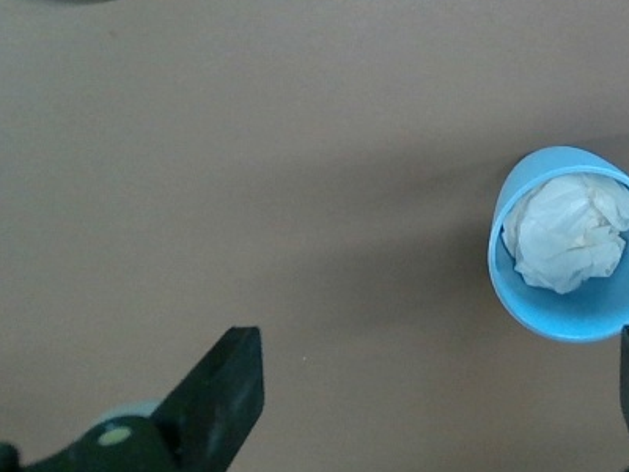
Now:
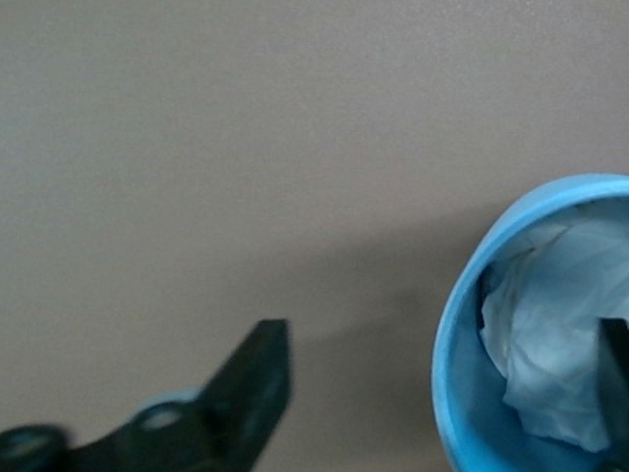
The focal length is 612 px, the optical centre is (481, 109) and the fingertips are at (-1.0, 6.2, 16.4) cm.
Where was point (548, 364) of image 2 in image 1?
[538, 251]
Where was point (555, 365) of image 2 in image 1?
[542, 252]
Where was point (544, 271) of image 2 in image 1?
[538, 202]
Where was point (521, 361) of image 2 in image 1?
[523, 249]
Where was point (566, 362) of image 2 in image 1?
[548, 251]
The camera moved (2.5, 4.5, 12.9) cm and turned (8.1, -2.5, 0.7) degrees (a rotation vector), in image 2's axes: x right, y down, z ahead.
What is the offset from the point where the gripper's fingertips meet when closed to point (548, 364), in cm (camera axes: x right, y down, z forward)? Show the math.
Match in image 1: (538, 251)
Lens distortion: small
With the camera's turn undone = (538, 251) rotated by (-8.1, 2.5, -0.7) degrees = (571, 346)
Disparity in x = 571 - 548 = 23 px
Pixels from centre = 571 - 481 = 90 px
Depth = (focal length · move right - pixels from centre · move ahead) / disparity = (612 · 2.5 - 90 · 12.9) / 23 = (1530 - 1161) / 23 = 369 / 23 = 16.0 cm
Right of the camera = (x - centre x) · depth / focal length = (548 - 481) · 16.0 / 612 = 1.8 cm
Down from the camera = (y - centre y) · depth / focal length = (364 - 109) · 16.0 / 612 = 6.7 cm
Offset = (right, down, depth) - fingertips = (1.8, 6.7, 16.0) - (-1.0, 6.2, 16.4) = (2.8, 0.5, -0.4) cm
Between the fingers? maybe
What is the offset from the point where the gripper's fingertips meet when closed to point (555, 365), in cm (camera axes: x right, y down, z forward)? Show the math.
Match in image 1: (542, 252)
Lens distortion: small
With the camera's turn undone = (542, 252) rotated by (-8.1, 2.5, -0.7) degrees = (575, 347)
Disparity in x = 575 - 555 = 20 px
Pixels from centre = 575 - 481 = 94 px
Depth = (focal length · move right - pixels from centre · move ahead) / disparity = (612 · 2.5 - 94 · 12.9) / 20 = (1530 - 1212.6) / 20 = 317.4 / 20 = 15.9 cm
Right of the camera = (x - centre x) · depth / focal length = (555 - 481) · 15.9 / 612 = 1.9 cm
Down from the camera = (y - centre y) · depth / focal length = (365 - 109) · 15.9 / 612 = 6.7 cm
Offset = (right, down, depth) - fingertips = (1.9, 6.7, 15.9) - (-1.0, 6.2, 16.4) = (2.9, 0.5, -0.5) cm
Between the fingers? maybe
